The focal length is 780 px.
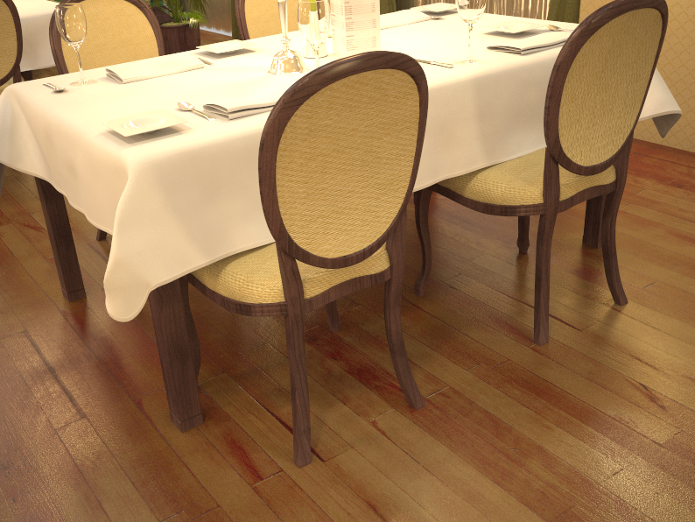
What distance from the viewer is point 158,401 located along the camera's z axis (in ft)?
6.97

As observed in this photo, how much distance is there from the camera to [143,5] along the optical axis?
2.96 metres

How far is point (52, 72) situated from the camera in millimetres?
6264

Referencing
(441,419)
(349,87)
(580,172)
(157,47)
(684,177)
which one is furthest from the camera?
(684,177)

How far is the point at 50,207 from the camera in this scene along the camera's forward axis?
99.2 inches

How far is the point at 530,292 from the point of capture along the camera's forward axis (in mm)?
2583

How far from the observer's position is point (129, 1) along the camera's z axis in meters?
2.94

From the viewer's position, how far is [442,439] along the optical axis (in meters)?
1.93

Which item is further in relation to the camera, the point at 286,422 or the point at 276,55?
the point at 276,55

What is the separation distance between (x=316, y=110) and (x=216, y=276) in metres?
0.51

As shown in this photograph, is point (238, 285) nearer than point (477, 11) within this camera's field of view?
Yes

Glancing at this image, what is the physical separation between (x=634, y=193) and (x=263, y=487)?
2.20 meters

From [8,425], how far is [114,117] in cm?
88

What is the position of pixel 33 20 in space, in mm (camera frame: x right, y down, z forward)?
(-1580, -1210, 3852)

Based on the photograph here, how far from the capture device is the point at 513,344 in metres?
2.30

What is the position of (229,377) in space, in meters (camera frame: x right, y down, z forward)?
(-0.34, 0.34, 2.21)

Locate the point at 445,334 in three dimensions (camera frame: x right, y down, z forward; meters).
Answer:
(0.30, 0.22, 2.37)

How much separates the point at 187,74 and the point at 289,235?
0.96 meters

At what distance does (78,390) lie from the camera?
7.19 ft

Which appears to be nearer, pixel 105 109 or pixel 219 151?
pixel 219 151

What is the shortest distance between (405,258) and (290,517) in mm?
1318

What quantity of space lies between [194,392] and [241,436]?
16 centimetres

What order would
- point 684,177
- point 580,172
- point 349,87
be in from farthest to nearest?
point 684,177 → point 580,172 → point 349,87
